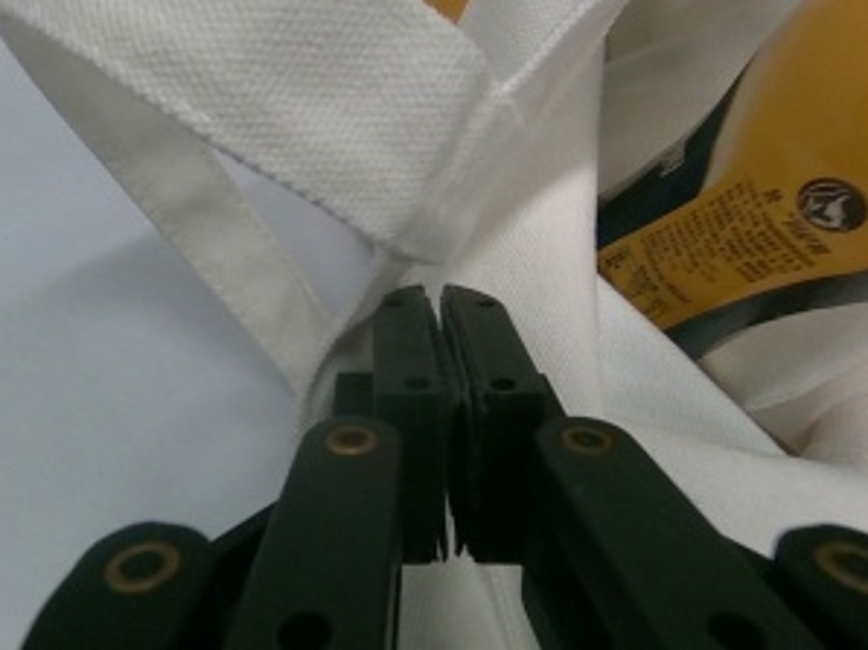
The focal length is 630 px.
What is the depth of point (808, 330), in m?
0.177
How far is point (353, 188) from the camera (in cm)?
8.0
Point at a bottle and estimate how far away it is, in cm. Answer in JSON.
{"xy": [811, 205], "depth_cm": 11.0}
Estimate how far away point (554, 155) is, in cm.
11.8
